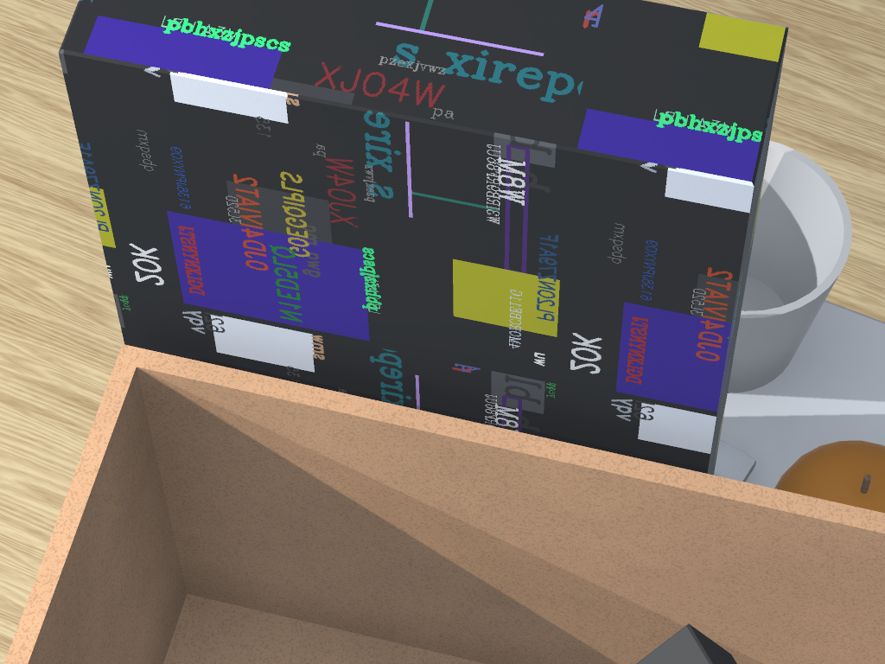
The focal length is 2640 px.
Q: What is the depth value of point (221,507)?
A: 89.4 cm
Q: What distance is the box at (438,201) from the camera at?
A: 73.2 cm
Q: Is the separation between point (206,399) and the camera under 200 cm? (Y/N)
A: Y
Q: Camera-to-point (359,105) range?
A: 70.3 cm
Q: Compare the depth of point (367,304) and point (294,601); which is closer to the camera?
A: Point (367,304)
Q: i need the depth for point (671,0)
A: 210.7 cm
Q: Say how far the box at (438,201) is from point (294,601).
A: 25.8 cm
